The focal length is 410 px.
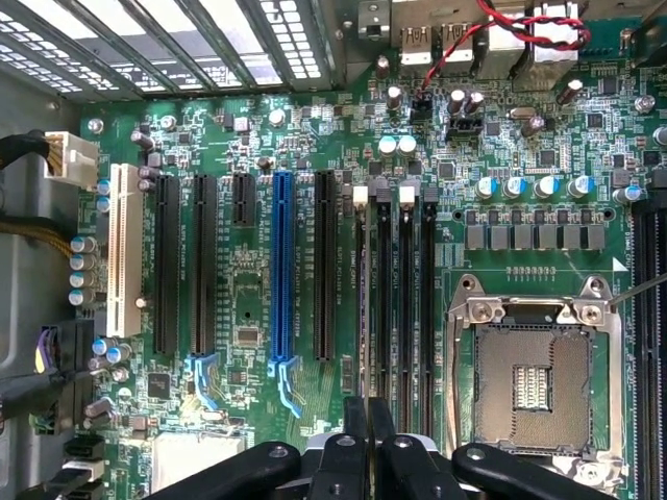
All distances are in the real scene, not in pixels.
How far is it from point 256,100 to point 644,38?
0.180 m

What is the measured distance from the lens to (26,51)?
17.0cm

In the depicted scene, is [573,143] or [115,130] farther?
[115,130]

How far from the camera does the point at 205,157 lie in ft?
0.699

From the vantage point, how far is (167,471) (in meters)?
0.201

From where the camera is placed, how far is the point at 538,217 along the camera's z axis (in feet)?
0.622

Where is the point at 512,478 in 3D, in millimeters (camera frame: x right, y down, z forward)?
(38, 47, 86)

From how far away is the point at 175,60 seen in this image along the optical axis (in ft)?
0.591

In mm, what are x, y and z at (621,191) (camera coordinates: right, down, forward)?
(129, -29, 181)

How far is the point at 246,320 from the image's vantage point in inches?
8.19

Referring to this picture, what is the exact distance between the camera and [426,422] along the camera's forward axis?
0.631ft

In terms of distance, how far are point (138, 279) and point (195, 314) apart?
0.037 metres

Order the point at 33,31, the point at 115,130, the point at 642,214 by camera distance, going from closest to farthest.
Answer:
1. the point at 33,31
2. the point at 642,214
3. the point at 115,130

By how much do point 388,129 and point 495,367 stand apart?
124 millimetres

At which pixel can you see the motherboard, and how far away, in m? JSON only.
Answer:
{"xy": [250, 135], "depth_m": 0.210}

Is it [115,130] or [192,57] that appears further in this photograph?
[115,130]

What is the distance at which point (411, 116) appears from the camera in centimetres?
19.5

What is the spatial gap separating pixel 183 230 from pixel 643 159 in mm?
223
